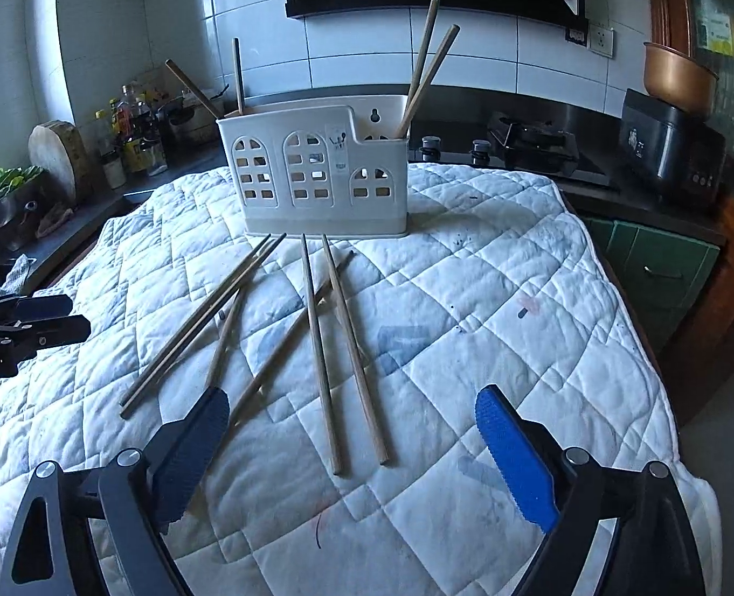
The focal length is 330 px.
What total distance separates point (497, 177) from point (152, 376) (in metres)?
0.515

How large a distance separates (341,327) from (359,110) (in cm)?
22.9

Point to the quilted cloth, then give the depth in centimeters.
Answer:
(486, 321), 25.0 centimeters

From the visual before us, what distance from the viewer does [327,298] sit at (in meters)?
0.280

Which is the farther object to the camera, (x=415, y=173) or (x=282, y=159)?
(x=415, y=173)

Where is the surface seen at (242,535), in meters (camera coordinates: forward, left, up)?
(0.135, 0.065, -0.128)

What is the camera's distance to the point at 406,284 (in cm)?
28.9

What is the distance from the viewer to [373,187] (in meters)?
0.313

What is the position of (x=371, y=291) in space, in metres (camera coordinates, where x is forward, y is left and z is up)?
(0.284, -0.004, 0.006)

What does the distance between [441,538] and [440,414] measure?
78 mm

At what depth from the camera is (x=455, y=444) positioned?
0.177m

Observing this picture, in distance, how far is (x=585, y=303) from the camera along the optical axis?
0.253 metres

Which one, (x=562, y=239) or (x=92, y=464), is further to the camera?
(x=562, y=239)

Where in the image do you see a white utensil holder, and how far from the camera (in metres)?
(316,175), 0.310 metres

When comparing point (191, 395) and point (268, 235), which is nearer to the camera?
point (191, 395)

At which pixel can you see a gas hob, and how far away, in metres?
(534, 146), 0.658 metres

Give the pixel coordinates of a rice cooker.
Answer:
(674, 148)

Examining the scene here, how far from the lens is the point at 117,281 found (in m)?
0.324

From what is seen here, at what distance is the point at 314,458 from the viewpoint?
174 millimetres

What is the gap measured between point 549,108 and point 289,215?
947 millimetres

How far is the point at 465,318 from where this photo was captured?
253 millimetres
